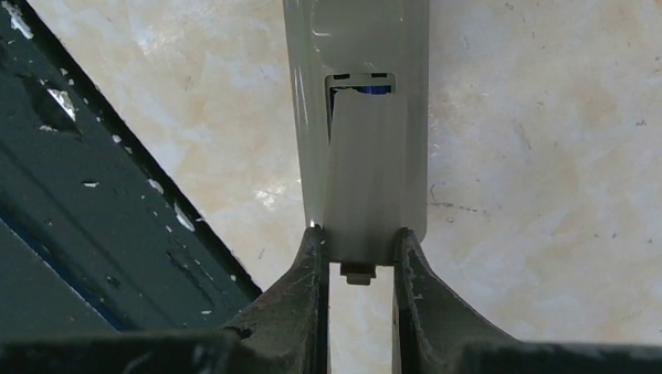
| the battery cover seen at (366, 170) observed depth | 5.7 inches |
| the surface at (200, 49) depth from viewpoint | 7.1 inches |
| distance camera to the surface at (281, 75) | 7.2 inches |
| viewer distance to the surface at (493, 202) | 8.0 inches |
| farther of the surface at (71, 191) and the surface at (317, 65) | The surface at (71, 191) |
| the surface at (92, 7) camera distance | 7.0 inches |
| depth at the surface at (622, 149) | 7.5 inches |
